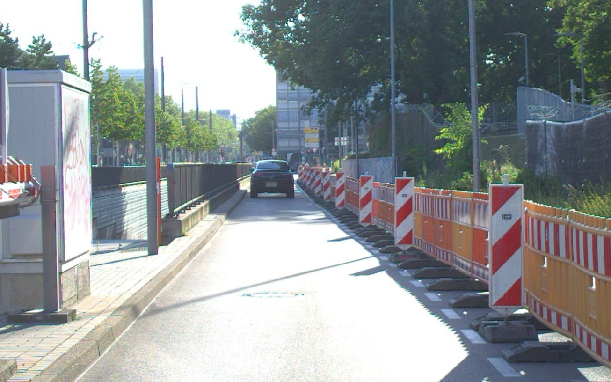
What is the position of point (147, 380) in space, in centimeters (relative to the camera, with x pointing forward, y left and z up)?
(1129, 111, -132)

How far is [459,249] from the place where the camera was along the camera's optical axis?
2139 centimetres

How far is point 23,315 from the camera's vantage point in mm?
14307

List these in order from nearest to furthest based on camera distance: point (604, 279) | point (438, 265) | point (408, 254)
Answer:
point (604, 279)
point (438, 265)
point (408, 254)

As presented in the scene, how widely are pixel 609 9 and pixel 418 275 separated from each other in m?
49.6

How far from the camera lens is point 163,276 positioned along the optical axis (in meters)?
19.6

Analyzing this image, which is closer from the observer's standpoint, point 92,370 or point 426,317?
point 92,370

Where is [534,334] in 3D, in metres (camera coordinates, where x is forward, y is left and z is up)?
(13.36, -1.91, -1.19)

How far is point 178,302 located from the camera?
17.2m

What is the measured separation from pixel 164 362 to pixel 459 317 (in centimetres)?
429

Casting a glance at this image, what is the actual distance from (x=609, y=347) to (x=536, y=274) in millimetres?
2658

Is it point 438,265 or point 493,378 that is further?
point 438,265

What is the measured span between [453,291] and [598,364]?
6.65 meters

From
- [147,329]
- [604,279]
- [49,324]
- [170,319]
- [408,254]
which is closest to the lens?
[604,279]

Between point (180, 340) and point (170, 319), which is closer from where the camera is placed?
point (180, 340)

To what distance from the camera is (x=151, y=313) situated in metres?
15.4

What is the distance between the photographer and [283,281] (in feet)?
67.6

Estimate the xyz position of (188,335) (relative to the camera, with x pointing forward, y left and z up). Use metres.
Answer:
(14.14, 1.03, -1.26)

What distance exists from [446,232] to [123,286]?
6.43 m

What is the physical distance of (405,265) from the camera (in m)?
24.1

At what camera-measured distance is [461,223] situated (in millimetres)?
20891

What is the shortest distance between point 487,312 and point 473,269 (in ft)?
12.2

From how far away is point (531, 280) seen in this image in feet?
44.3
